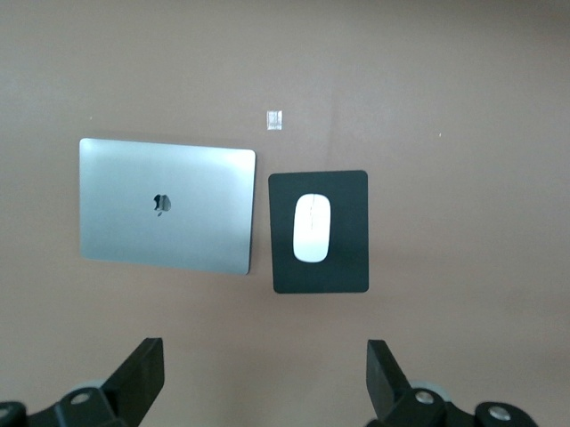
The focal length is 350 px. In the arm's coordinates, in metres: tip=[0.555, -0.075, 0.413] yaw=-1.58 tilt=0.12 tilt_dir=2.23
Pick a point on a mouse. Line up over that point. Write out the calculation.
Mouse: at (312, 226)
Going straight down, the gripper lands at: (304, 214)
Error right in the picture ≈ 0.012 m
Error up in the picture ≈ -0.021 m
Picture right, in the arm's axes = (cos(yaw), sin(yaw)) = (cos(-1.58), sin(-1.58)) = (-0.009, -1.000)
Picture up, in the arm's axes = (-sin(yaw), cos(yaw)) = (1.000, -0.009)
Move = error right × picture right + error up × picture up = 0.012 × (-0.009, -1.000) + (-0.021) × (1.000, -0.009) = (-0.021, -0.012) m
Goal = tip + move = (0.555, -0.075) + (-0.021, -0.012) = (0.534, -0.087) m
Distance to move = √((-0.021)² + (-0.012)²) = 0.024 m
Lined up before the move (within 0.02 m)? 0.024 ≥ 0.02, so no
